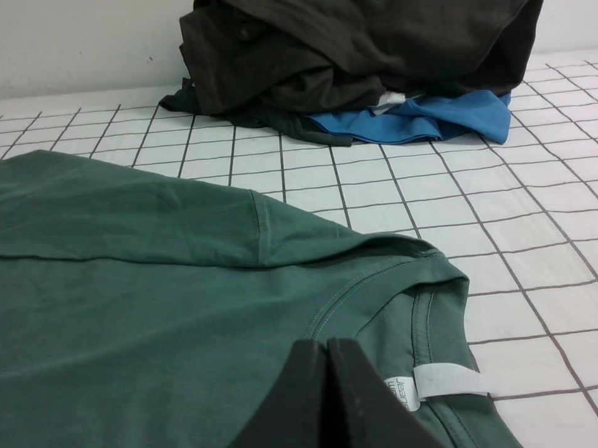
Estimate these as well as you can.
Which sits in front relative to the camera, the collar at <395, 274> or point <481, 205>? Reply in plain English. That would be the collar at <395, 274>.
Give me the direct distance from the collar at <395, 274> to point <577, 36>. I need it in millimeters. Reply in plain English. 637 mm
Range to point <266, 428>? I need it in millimeters. Reply in plain English. Close to 74 mm.
what depth is point <559, 130> at
I need it in millimeters. Reply in plain English. Estimated at 586 mm.
Nearer to camera: point <577, 36>, or point <587, 138>? Reply in plain English. Point <587, 138> is nearer the lens.
How far off is point <40, 327> from whoever took this picture? I need it in millimeters. Reply in plain English. Point <40, 327> sits about 352 mm away.
